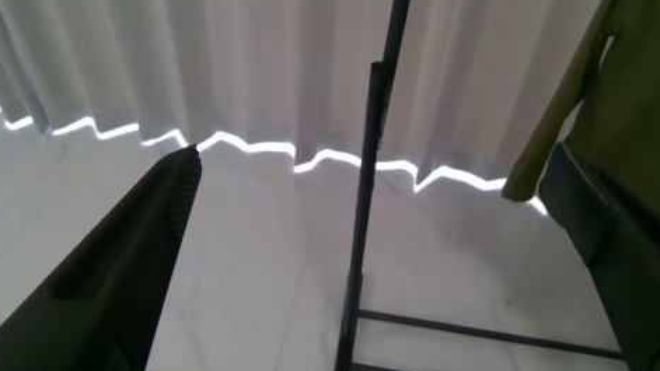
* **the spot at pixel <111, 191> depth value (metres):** 1.47
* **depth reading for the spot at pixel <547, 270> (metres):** 1.34
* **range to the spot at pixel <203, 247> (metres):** 1.34
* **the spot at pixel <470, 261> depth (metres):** 1.35
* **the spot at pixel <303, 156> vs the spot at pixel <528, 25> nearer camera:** spot at pixel <528, 25>
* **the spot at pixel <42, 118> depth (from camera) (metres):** 1.64
